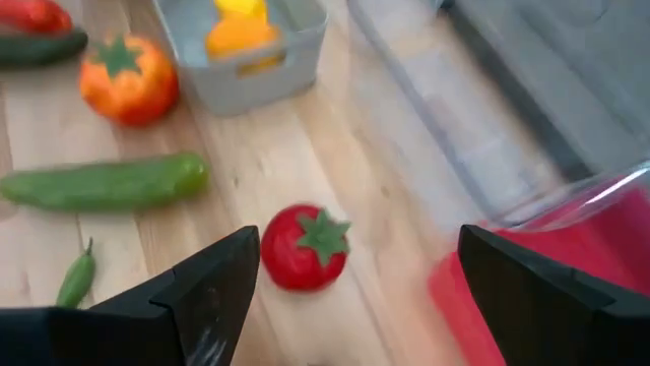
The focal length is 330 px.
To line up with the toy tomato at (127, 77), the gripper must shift left.
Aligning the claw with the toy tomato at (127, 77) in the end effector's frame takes 18.2cm left and 4.2cm up.
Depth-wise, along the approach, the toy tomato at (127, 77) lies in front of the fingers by 19.8cm.
